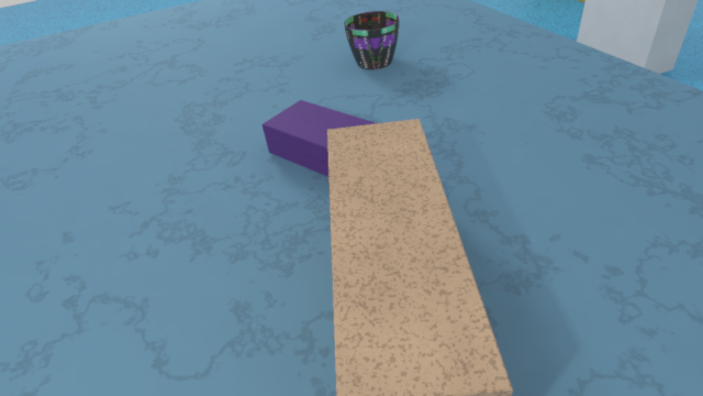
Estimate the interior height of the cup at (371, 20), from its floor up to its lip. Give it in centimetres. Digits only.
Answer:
5
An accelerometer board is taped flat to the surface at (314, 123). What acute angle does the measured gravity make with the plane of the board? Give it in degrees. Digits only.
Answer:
90
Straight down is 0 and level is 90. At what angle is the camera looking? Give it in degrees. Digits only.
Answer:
51
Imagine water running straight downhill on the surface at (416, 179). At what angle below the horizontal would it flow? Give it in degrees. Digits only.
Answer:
0
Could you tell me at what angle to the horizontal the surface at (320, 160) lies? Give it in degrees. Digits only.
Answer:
90
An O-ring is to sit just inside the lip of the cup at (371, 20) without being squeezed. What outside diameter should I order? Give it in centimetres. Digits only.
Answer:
7
